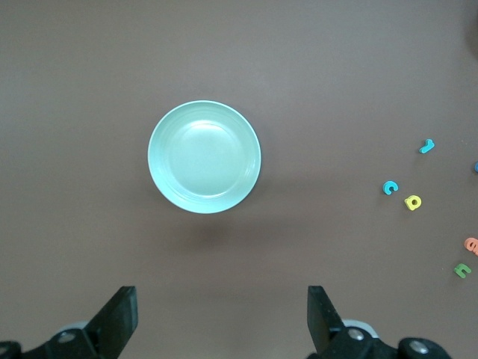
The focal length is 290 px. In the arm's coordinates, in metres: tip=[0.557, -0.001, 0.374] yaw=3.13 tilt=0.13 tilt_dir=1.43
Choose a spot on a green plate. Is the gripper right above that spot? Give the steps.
Green plate: pixel (205, 149)
Where the gripper would land: (239, 172)
Offset right in the picture: about -0.061 m
Offset up in the picture: about 0.043 m
Picture right, in the arm's axes = (cos(yaw), sin(yaw)) = (cos(3.13), sin(3.13)) = (-1.000, 0.012)
Picture up, in the arm's axes = (-sin(yaw), cos(yaw)) = (-0.012, -1.000)
Move = offset right * picture right + offset up * picture up = -0.061 * (-1.000, 0.012) + 0.043 * (-0.012, -1.000) = (0.060, -0.044) m
Target = tip + move = (0.557, -0.001) + (0.060, -0.044) = (0.617, -0.045) m
Length of the move = sqrt(0.060^2 + (-0.044)^2) = 0.074 m
Lined up (within 0.02 m)? 0.074 >= 0.02, so no
